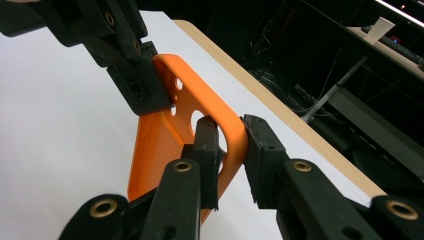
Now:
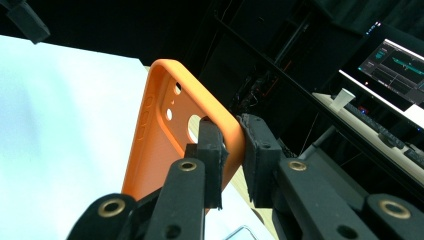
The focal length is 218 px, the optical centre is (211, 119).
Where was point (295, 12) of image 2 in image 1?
out of view
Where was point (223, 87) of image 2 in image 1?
[235, 33]
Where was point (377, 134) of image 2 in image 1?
[417, 65]
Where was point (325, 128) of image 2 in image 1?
[351, 65]
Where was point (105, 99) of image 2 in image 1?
hidden
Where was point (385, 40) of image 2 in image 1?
out of view
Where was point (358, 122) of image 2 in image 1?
[395, 54]
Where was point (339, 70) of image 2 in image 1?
out of view
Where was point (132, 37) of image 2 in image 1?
out of view
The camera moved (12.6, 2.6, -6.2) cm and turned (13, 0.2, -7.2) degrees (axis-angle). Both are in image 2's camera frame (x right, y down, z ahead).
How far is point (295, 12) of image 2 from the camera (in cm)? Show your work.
Match in image 1: out of view, so can't triangulate
Depth by eye ≈ 180.7 cm
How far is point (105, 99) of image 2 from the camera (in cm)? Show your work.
Match in image 1: hidden, so can't triangulate
Depth by eye ≈ 45.4 cm
